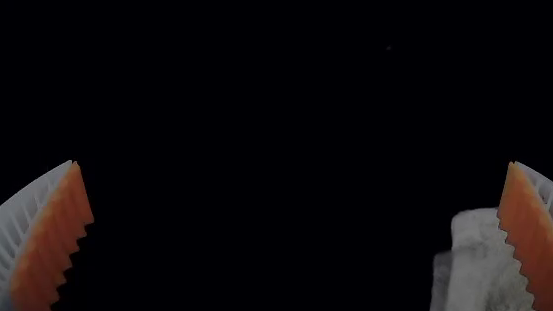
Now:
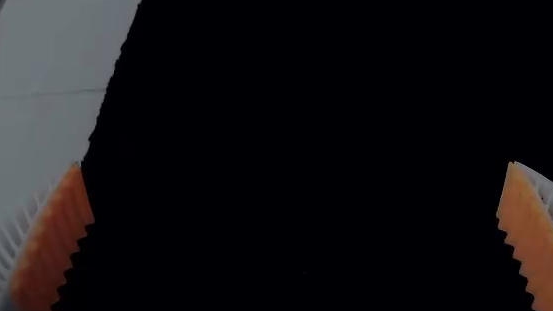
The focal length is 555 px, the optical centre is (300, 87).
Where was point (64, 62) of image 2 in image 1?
out of view
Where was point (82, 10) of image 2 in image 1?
out of view
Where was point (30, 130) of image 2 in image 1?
out of view
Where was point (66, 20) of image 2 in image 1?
out of view
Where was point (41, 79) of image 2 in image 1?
out of view
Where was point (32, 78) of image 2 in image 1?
out of view
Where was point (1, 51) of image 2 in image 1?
out of view
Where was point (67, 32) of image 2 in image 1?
out of view
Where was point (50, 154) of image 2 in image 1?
out of view
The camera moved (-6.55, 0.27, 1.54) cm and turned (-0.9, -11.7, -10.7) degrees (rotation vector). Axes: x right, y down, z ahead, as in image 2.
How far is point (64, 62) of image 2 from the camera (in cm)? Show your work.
Match in image 1: out of view, so can't triangulate
Estimated depth ≈ 41.3 cm
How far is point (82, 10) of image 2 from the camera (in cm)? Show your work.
Match in image 1: out of view, so can't triangulate
Estimated depth ≈ 44.8 cm
